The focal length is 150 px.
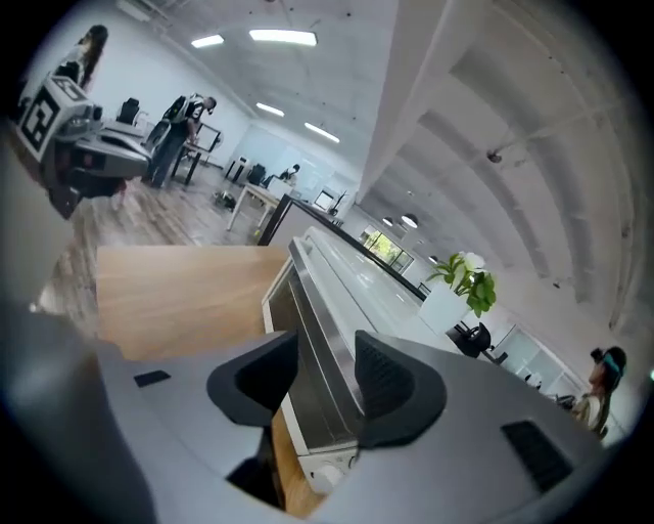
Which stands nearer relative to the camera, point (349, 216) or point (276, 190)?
point (276, 190)

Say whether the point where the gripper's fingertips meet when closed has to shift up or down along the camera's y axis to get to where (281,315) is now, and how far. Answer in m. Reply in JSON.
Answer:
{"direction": "down", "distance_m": 0.070}

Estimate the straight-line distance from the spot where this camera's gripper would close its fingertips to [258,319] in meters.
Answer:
0.325

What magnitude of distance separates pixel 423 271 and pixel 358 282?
6215mm

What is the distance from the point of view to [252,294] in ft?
1.387

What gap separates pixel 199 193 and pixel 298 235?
3.040 m

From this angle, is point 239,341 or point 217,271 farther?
point 217,271

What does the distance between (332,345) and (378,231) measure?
5822 mm

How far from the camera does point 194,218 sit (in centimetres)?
176.5

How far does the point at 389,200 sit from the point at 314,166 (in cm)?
298.1

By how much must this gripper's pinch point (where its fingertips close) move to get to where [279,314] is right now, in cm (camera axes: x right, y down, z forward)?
(-9.8, 6.9, 21.2)

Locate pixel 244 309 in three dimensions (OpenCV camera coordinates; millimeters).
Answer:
(-213, 131, 360)

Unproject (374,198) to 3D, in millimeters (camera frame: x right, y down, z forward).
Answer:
(1711, -2214, 5350)

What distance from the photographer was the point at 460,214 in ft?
12.565

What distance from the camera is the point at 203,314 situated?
0.890ft

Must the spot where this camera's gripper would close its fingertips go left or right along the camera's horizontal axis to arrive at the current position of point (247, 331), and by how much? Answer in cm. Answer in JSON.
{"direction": "left", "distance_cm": 17.7}

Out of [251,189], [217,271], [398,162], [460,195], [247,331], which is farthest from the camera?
[398,162]

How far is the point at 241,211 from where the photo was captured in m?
3.076

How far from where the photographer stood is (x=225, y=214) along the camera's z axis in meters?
2.480

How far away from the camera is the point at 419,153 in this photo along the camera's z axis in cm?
310.5

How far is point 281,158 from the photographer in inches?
190.44

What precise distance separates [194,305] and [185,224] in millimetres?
2041

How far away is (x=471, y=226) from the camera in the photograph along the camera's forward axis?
12.554 feet

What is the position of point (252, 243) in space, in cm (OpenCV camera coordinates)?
(-120.8, -24.9, 235.7)

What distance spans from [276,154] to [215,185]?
2605 millimetres

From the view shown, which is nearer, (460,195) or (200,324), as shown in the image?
(200,324)

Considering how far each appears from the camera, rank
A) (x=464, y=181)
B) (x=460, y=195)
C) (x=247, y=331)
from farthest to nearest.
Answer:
(x=460, y=195) → (x=464, y=181) → (x=247, y=331)
